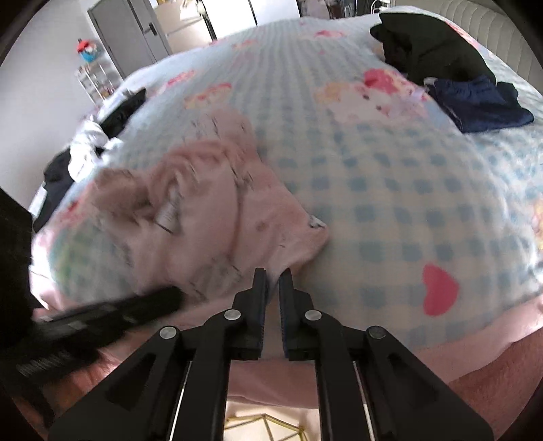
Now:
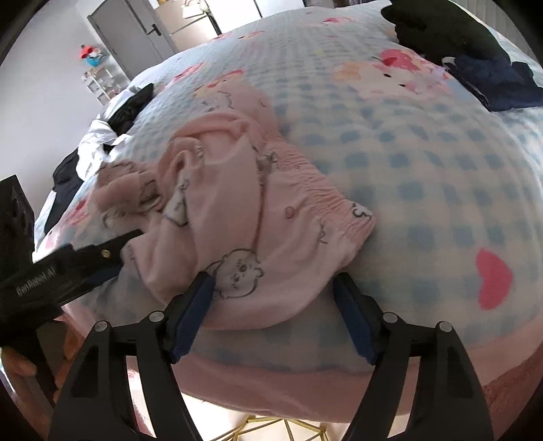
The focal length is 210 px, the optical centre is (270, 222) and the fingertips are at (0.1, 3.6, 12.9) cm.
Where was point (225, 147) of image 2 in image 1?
[211, 170]
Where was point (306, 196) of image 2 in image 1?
[275, 212]
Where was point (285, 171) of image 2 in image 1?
[258, 191]
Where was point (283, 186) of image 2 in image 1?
[257, 203]
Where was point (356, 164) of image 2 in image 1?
[320, 186]
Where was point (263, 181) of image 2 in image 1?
[240, 199]
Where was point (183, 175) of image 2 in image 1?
[174, 192]
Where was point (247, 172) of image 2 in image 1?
[227, 192]
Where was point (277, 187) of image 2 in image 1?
[252, 204]
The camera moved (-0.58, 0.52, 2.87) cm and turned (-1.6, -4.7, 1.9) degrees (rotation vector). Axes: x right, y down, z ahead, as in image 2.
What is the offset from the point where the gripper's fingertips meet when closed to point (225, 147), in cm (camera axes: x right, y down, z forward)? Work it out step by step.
Same point in image 1: (211, 170)
Lens distortion: too large to triangulate
Depth ≈ 12.1 cm
Right of the camera ≈ -2.8 cm
Down from the camera ≈ -4.6 cm
Offset = (right, down, depth) − fingertips = (-2.8, -4.6, 12.1) − (0.1, 3.6, 12.9) = (-2.9, -8.2, -0.8) cm
Between the fingers? no
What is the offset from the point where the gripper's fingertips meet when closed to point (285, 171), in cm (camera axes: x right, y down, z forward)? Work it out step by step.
Same point in image 1: (258, 191)
Lens distortion: too large to triangulate
Depth ≈ 11.9 cm
Right of the camera = (x − centre x) × depth ÷ focal length = (285 − 270) × 11.9 ÷ 210 = 0.8 cm
Down from the camera = (y − centre y) × depth ÷ focal length = (171 − 222) × 11.9 ÷ 210 = -2.9 cm
Offset = (right, down, depth) − fingertips = (0.8, -2.9, 11.9) − (0.1, 3.6, 12.9) = (0.7, -6.5, -1.0) cm
Between the fingers? no
